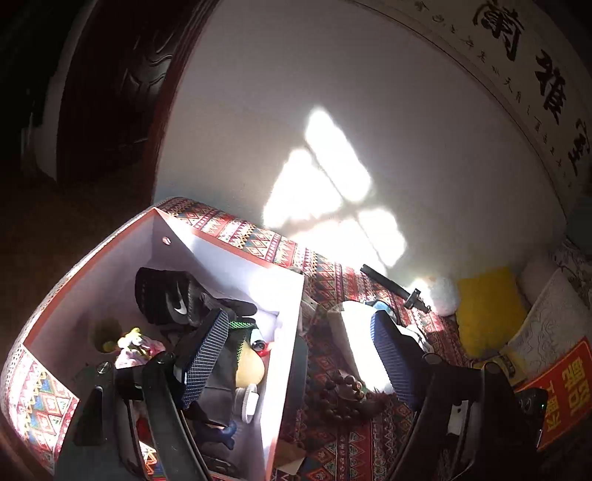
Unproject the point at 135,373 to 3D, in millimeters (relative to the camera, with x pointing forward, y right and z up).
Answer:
(62, -62, -47)

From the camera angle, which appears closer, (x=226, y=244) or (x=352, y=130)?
(x=226, y=244)

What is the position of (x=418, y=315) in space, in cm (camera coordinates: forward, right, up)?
(68.0, 42.0, -22.5)

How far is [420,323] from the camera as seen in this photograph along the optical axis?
64.4cm

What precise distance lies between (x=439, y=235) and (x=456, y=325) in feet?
1.339

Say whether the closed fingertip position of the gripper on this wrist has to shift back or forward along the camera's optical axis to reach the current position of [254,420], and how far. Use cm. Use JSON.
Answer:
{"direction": "forward", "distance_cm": 10.9}

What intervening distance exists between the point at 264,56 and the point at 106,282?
67.6cm

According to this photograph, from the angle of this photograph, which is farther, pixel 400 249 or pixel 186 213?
pixel 400 249

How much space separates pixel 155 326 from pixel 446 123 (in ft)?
2.909

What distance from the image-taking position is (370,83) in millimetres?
495

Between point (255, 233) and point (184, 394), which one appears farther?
point (255, 233)

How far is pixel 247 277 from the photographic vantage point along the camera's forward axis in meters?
0.382

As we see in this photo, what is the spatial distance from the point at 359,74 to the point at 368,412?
0.817 metres

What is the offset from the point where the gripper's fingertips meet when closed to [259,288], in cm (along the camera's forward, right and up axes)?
(26.0, -6.3, -3.2)

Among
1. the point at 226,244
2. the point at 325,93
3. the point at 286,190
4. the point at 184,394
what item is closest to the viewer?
the point at 184,394

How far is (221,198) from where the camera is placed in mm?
729

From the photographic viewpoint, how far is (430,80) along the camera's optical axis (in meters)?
0.449

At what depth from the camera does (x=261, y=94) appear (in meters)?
0.544

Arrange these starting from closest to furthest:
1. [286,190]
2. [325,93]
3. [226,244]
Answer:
1. [226,244]
2. [325,93]
3. [286,190]

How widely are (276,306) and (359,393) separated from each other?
0.776ft

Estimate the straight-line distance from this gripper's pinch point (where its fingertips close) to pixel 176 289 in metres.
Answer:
0.231

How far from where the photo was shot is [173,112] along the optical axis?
0.575 metres

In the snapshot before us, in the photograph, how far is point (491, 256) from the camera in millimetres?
728

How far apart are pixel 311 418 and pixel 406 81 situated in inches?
32.93

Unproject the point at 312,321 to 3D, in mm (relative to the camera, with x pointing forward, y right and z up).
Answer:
(464, 34, -150)

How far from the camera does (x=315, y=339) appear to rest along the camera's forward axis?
1.416 feet

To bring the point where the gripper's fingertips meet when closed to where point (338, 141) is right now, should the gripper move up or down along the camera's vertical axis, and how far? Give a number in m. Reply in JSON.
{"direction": "up", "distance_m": 0.352}
